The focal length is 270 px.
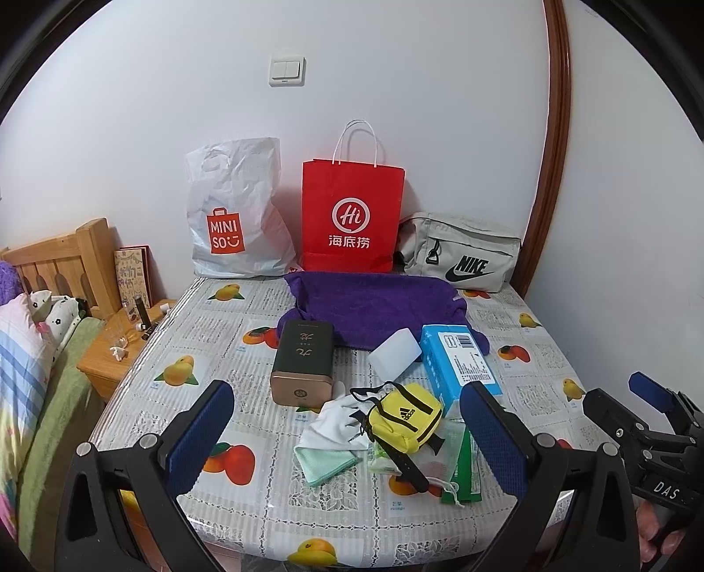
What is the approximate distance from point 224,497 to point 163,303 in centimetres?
79.1

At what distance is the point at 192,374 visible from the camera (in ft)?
1.23

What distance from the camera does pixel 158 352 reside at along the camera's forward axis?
0.40m

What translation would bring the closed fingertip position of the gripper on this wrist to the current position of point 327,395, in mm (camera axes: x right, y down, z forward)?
(-26, 83, 213)

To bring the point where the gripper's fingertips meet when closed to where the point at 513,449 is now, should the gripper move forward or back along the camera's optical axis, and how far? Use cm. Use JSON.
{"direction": "back", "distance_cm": 6.7}

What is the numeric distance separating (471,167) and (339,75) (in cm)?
44.5

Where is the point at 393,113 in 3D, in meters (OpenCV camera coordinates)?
(0.119, -0.499, 0.564)

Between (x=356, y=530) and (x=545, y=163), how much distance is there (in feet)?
3.30

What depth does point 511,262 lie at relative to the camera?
2.137ft

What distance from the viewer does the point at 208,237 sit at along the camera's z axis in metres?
0.54

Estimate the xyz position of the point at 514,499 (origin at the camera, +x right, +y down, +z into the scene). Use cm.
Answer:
(22.5, 26.1, 24.1)

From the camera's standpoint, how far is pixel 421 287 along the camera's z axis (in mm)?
627

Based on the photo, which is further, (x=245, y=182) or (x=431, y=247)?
(x=431, y=247)

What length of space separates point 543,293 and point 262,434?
0.89 metres

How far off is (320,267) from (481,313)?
41.4cm

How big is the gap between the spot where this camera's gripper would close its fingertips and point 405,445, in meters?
0.18

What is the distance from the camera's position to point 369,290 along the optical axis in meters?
0.62

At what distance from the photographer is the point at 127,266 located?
0.70 meters

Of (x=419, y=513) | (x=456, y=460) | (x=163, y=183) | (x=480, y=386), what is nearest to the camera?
(x=480, y=386)

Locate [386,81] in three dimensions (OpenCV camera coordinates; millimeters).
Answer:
(99, -577, 512)

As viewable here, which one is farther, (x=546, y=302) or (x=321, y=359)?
(x=546, y=302)

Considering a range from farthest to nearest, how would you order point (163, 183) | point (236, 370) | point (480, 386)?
point (163, 183) > point (236, 370) > point (480, 386)

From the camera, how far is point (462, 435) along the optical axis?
0.33 m

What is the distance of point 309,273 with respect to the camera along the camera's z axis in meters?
0.59

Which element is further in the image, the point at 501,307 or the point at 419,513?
the point at 501,307

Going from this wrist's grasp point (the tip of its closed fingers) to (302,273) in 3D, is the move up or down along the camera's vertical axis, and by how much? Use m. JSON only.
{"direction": "up", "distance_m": 0.106}

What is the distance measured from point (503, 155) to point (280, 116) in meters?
0.64
